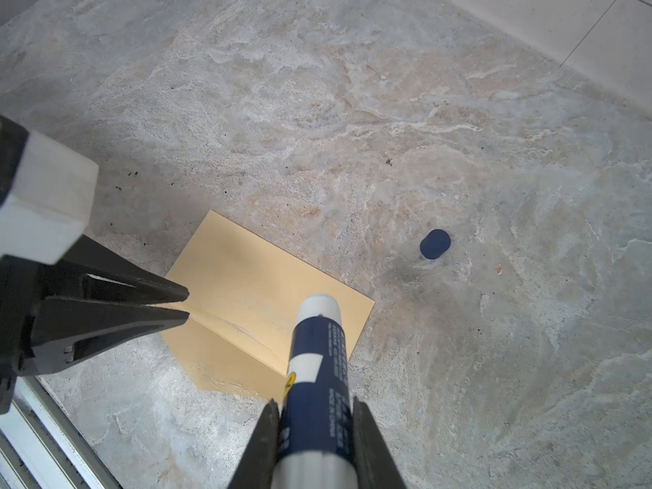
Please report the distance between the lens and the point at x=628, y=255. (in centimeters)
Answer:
32.6 cm.
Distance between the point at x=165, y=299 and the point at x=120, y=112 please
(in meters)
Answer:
0.328 m.
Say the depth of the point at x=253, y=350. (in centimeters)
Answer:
28.1 cm.
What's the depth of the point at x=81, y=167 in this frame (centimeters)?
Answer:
9.7 cm.
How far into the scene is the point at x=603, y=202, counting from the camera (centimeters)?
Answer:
34.8 cm.
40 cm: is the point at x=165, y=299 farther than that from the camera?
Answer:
No.
